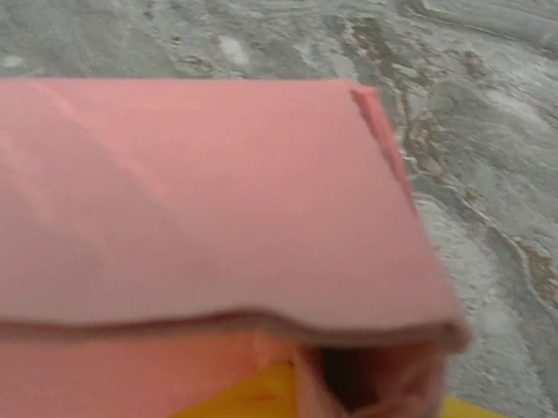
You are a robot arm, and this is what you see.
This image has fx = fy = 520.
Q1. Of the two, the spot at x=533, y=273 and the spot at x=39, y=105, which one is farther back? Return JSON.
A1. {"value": "spot at x=533, y=273"}

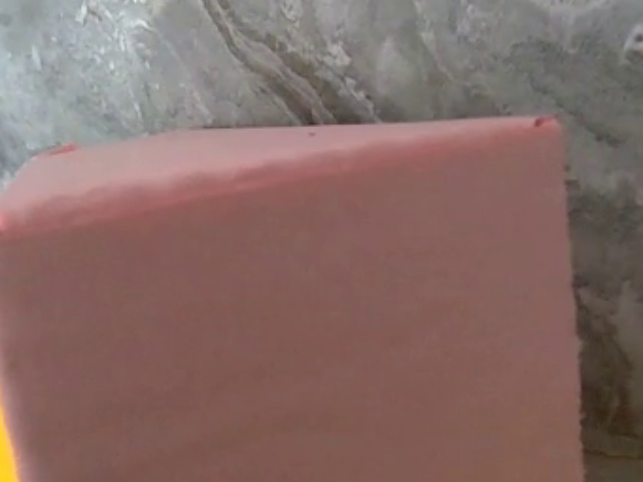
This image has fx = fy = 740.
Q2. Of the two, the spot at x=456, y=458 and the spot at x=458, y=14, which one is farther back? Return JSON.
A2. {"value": "spot at x=458, y=14"}

